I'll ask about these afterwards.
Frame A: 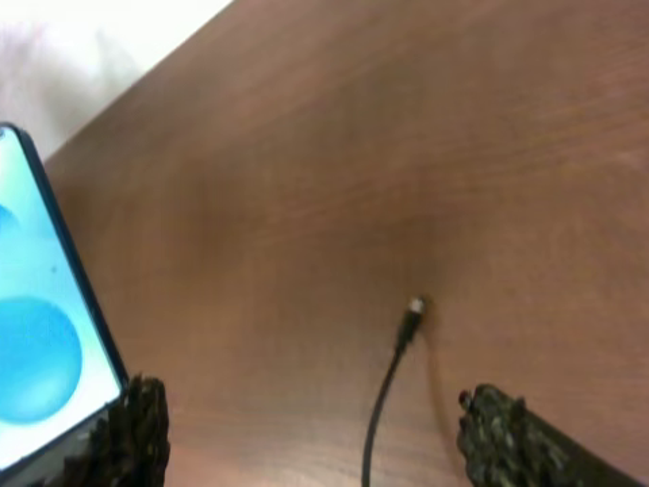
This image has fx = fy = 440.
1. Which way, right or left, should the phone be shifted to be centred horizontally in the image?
right
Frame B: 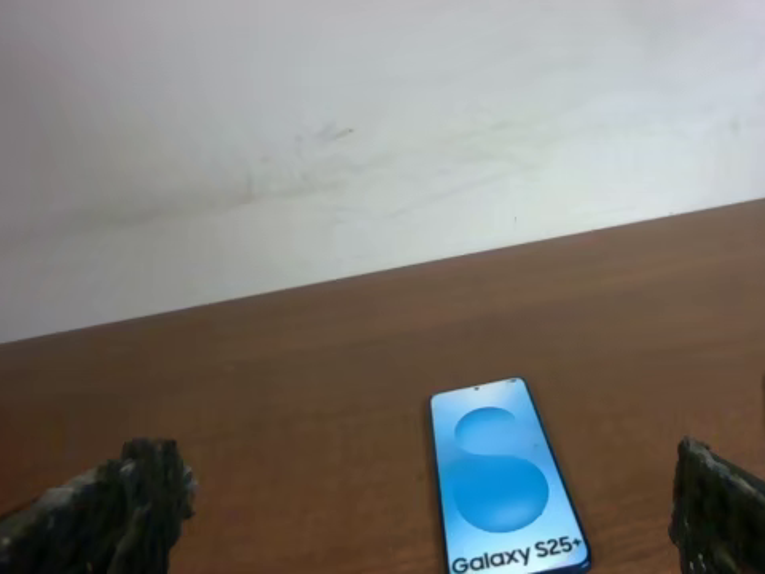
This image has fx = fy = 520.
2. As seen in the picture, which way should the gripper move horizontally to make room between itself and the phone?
left
